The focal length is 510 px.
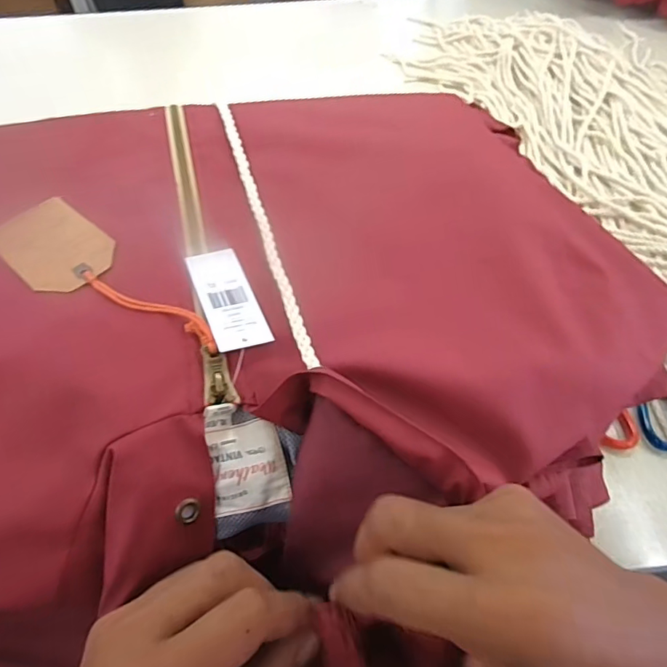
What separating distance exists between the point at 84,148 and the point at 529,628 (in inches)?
16.32

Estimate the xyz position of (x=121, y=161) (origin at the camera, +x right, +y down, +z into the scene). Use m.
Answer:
(-0.161, -0.128, 0.378)

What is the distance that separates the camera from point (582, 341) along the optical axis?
32.6 centimetres

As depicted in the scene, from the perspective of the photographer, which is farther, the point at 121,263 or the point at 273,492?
the point at 121,263

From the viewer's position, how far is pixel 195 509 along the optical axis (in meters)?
0.262

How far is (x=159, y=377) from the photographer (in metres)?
0.274

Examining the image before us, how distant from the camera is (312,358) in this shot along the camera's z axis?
0.279 m

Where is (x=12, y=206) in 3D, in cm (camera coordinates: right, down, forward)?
(-23.3, -9.1, 35.7)

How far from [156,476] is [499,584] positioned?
168mm

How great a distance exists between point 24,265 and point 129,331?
9.6 centimetres

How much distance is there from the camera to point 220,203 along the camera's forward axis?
0.359m

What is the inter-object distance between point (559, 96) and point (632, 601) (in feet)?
2.775

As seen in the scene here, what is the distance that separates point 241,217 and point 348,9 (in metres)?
0.998

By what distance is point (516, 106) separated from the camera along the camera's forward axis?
2.866ft

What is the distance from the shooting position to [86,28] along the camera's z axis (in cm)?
103.8

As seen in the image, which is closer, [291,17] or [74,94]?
[74,94]

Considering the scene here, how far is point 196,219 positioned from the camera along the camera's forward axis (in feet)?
1.146

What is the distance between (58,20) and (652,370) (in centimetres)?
121.7

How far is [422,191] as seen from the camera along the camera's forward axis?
0.378m

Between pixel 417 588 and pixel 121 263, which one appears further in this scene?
pixel 121 263

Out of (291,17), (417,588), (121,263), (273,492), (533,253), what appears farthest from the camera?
(291,17)

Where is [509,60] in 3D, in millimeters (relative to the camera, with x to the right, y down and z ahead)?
(300, -469, 928)

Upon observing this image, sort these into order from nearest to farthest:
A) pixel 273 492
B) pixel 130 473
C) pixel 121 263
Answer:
pixel 130 473, pixel 273 492, pixel 121 263
